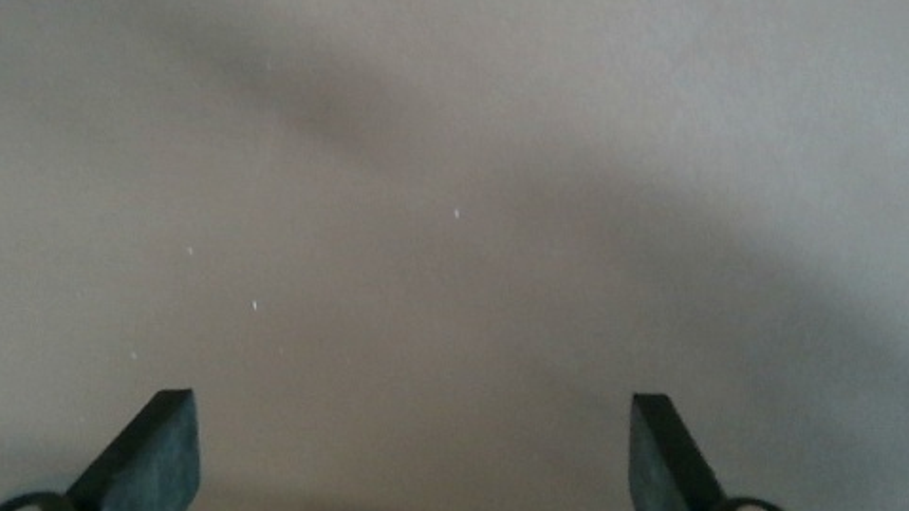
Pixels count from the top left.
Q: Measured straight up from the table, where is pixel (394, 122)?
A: Measured up from the table, pixel (394, 122) is at 0.0cm.
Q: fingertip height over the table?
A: The tool tip's height over the table is 14.9cm.
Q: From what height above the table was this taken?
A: The lens's height over the table is 29.0cm.
